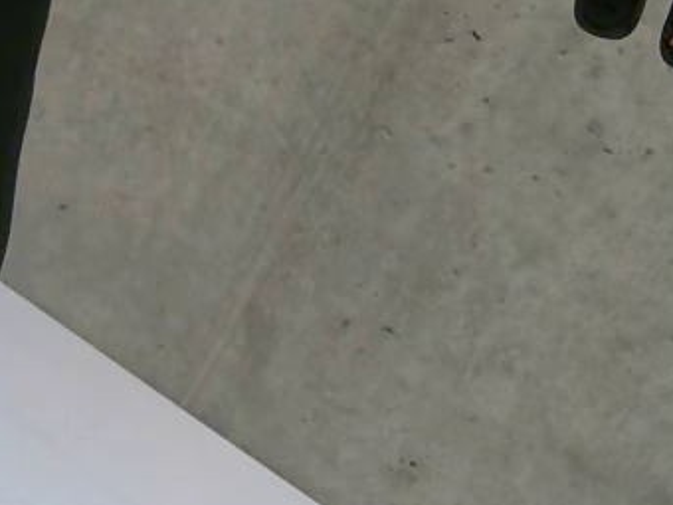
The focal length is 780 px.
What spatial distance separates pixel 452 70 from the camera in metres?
0.665

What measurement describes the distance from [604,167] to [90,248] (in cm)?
48.9

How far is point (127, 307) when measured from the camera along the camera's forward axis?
2.510ft

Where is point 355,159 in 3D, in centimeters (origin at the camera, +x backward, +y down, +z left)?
(-69.3, -8.3, -1.7)

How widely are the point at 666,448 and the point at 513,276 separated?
7.22 inches

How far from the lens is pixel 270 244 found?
2.359 feet

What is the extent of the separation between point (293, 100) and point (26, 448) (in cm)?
36.3

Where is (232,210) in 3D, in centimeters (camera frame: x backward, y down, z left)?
(-73.0, -3.9, 9.6)

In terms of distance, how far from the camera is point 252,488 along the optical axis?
668mm

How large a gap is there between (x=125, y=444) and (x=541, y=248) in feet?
1.224

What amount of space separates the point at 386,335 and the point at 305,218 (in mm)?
128

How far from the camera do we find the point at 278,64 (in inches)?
28.15

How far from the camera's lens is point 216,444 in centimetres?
71.1

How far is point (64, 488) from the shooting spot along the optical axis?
1.765 ft

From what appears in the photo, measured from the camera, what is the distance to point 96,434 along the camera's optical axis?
2.038 feet

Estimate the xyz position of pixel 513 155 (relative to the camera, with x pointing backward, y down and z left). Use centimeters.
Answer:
(-65.0, -8.2, -14.9)

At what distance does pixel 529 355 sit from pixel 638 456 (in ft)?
0.386

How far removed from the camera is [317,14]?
0.703 m
